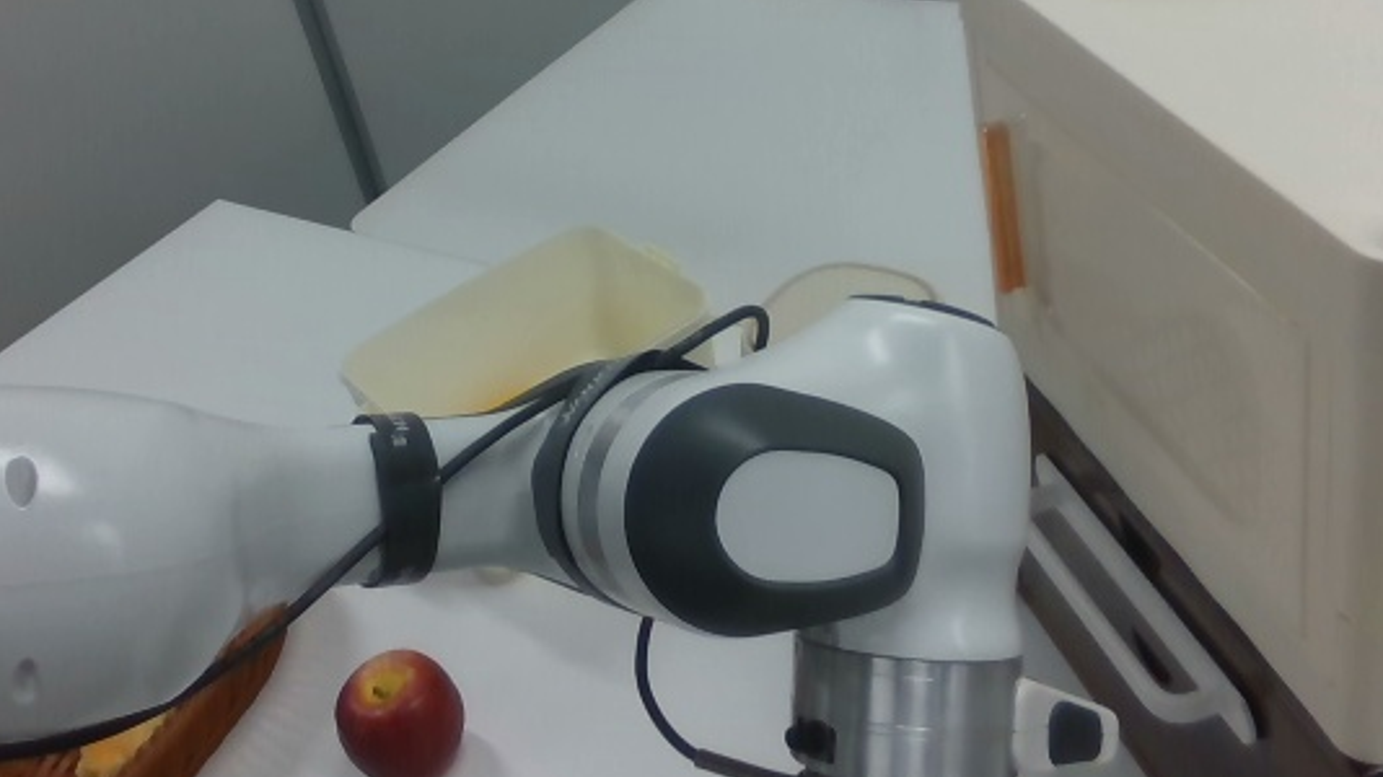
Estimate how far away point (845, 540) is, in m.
0.540
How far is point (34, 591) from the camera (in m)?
0.439
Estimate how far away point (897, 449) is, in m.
0.559
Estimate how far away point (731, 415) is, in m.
0.540
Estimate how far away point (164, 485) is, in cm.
47.0
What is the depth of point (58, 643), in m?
0.442
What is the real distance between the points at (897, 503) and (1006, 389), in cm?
7.2
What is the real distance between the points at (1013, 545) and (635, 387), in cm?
15.3
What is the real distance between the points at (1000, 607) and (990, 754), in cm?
5.3
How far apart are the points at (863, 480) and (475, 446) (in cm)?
16.4
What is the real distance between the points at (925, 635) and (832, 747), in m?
0.055
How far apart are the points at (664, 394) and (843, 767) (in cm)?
15.4
